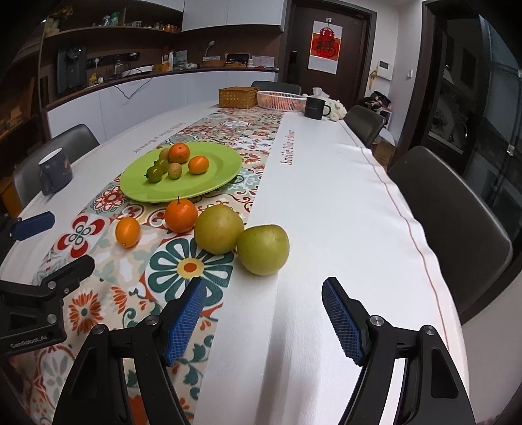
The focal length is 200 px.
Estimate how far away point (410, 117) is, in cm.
124.4
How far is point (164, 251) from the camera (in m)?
0.205
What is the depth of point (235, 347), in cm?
14.1
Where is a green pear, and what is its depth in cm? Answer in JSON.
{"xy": [263, 250], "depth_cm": 17.1}
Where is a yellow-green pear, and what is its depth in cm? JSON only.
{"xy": [218, 234], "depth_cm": 18.5}
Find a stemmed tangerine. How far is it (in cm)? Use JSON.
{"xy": [181, 215], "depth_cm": 21.1}
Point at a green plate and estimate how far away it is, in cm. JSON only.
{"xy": [222, 170], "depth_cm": 32.4}
